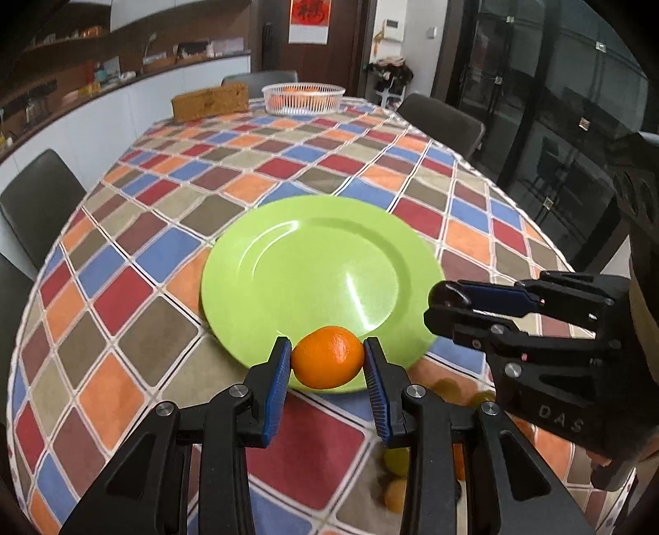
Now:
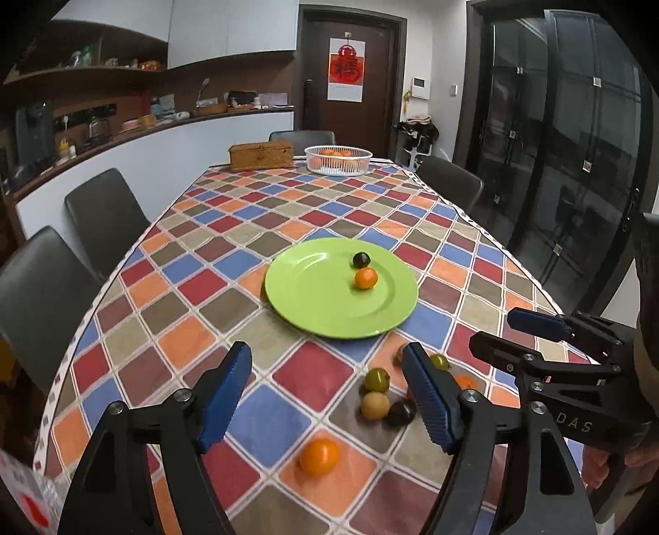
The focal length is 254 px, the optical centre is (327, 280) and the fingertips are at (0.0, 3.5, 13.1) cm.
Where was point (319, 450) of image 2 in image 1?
out of view
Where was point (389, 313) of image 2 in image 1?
[410, 323]
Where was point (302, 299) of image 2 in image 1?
[264, 308]
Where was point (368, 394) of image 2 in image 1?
[395, 482]
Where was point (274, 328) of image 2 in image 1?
[224, 370]
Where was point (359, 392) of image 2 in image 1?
[377, 473]
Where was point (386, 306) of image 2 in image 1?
[403, 309]
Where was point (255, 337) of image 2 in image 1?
[197, 388]
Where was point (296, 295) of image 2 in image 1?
[254, 301]
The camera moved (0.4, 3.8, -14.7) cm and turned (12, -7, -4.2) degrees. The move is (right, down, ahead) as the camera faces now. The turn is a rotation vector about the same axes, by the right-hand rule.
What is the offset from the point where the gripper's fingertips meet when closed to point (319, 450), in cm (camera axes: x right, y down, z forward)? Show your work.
In image 1: out of view, so can't triangulate
Estimated depth ≈ 17.4 cm
Right of the camera ≈ -0.6 cm
Down from the camera ≈ 14.0 cm
Offset = (right, down, depth) - fingertips = (-0.6, 14.0, 17.4) - (0.0, 3.5, 13.1) = (-0.6, 10.5, 4.3) cm
Between the fingers? no
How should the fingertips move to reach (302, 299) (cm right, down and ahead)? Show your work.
In image 1: (264, 308)
Lens distortion: small
Without the rotation = (264, 308) rotated by (-12, 7, 4.2) degrees = (290, 359)
Parallax in y = 359 - 299 = 60 px
Pixels from centre = 359 - 280 = 79 px
Depth = (focal length · move down - pixels from centre · move ahead) / parallax = (254 · 3.8 - 79 · (-14.7)) / 60 = (965.2 - (-1161.3)) / 60 = 2126.5 / 60 = 35.4 cm
Right of the camera = (x - centre x) · depth / focal length = (302 - 327) · 35.4 / 254 = -3.5 cm
Down from the camera = (y - centre y) · depth / focal length = (299 - 280) · 35.4 / 254 = 2.6 cm
Offset = (right, down, depth) - fingertips = (-3.5, 2.6, 35.4) - (0.0, 3.5, 13.1) = (-3.5, -0.9, 22.3) cm
Between the fingers? no
